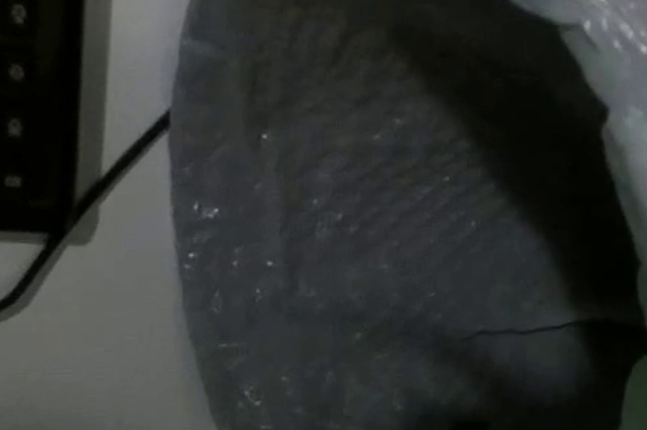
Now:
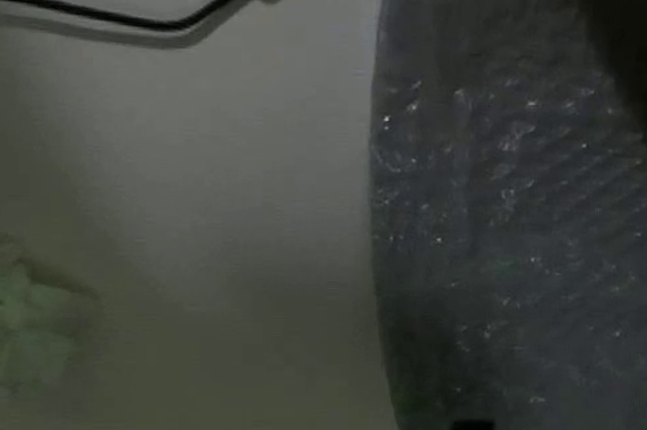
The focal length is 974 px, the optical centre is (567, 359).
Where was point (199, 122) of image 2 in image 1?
[57, 372]
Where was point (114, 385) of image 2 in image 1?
out of view
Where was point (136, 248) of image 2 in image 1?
out of view
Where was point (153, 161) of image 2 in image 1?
[25, 422]
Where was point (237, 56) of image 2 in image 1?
[70, 303]
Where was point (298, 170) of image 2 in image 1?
[166, 372]
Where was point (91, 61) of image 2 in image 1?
out of view
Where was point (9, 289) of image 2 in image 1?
out of view
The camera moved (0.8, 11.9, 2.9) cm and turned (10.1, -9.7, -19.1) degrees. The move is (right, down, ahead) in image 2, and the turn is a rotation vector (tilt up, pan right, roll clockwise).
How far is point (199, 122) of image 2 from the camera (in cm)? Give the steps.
In image 1: (57, 372)
Lens distortion: small
Corrected for the turn = (57, 372) rotated by (-10.1, 9.7, 19.1) degrees = (242, 404)
Disparity in y = 404 - 122 = 282 px
Pixels from centre = 404 - 359 = 45 px
Depth = (focal length * move down - pixels from centre * move ahead) / disparity = (974 * 11.9 - 45 * 2.9) / 282 = (11590.6 - 130.5) / 282 = 11460.1 / 282 = 40.6 cm
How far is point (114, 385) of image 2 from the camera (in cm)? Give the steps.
In image 1: out of view, so can't triangulate
Depth by eye: about 44.7 cm
